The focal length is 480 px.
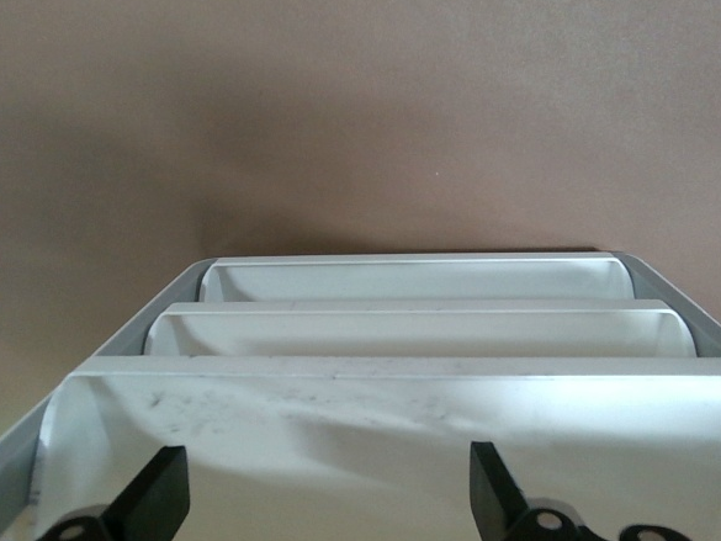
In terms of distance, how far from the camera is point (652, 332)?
21.7 centimetres

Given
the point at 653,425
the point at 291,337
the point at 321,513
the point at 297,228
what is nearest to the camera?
the point at 653,425

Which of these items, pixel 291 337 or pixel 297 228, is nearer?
pixel 291 337

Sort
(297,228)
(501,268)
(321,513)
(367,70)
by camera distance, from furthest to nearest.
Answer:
(297,228) → (501,268) → (367,70) → (321,513)

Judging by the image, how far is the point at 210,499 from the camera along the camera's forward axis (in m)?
0.195

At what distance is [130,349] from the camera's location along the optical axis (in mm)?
224

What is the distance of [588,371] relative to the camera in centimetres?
15.8

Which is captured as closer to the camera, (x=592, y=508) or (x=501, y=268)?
(x=592, y=508)

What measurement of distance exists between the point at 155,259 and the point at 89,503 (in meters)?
0.183

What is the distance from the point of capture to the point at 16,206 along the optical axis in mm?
318

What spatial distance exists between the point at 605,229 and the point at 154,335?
264 mm

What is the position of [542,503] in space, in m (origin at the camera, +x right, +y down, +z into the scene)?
(0.066, 0.085, 0.172)

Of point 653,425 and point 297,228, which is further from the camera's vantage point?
point 297,228

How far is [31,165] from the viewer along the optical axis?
30.5cm

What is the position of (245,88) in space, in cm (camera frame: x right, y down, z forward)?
(-6.6, -10.5, 27.5)

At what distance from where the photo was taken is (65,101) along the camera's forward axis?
0.286 meters

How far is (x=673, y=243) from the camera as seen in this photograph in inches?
11.45

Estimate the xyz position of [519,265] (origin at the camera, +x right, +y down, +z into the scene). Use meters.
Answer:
(0.095, -0.003, 0.285)

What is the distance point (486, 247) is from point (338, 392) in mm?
170

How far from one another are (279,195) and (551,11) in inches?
7.16

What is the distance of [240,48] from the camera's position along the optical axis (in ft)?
0.874

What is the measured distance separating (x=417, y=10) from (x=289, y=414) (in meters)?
0.213

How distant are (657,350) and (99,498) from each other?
9.62 inches
